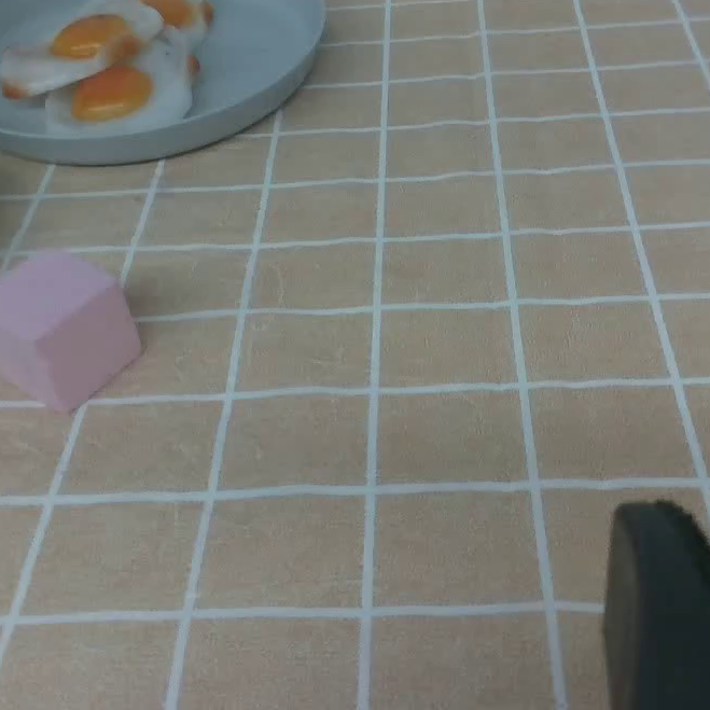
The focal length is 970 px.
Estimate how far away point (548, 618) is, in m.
0.251
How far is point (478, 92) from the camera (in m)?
0.442
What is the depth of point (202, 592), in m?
0.266
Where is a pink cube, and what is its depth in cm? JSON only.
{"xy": [52, 320], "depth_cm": 30.0}
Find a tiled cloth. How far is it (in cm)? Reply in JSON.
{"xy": [545, 286], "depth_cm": 34.4}
